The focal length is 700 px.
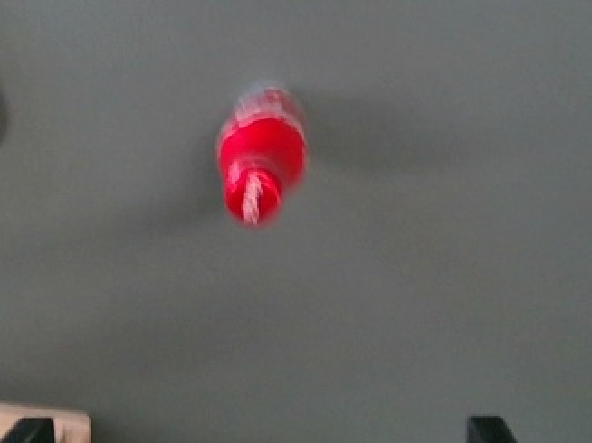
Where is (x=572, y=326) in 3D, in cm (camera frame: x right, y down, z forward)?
(21.7, 8.2, 54.8)

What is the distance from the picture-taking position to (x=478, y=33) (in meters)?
0.468

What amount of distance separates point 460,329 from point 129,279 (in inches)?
10.14

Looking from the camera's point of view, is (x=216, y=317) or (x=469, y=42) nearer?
(x=469, y=42)

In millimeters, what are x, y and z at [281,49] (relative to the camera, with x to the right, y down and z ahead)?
(-10, -117, 470)

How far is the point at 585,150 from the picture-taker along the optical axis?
19.62 inches

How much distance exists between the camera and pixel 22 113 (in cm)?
48.4

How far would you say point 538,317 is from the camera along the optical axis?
21.46 inches

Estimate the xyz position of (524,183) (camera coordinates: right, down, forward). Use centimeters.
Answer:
(16.6, -2.8, 50.7)

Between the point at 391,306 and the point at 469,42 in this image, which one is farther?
the point at 391,306

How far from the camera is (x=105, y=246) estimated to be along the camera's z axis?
1.711ft

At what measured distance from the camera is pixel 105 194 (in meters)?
0.507

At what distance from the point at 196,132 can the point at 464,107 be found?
189mm

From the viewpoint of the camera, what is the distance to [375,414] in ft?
1.871

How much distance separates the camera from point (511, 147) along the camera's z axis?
0.497 meters

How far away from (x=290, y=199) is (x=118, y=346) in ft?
0.596

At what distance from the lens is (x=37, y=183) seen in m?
0.503

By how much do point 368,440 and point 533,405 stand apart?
0.137 meters

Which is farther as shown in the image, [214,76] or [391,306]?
[391,306]

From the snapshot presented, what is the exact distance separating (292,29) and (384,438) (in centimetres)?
33.6

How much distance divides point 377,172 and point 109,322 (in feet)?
0.775
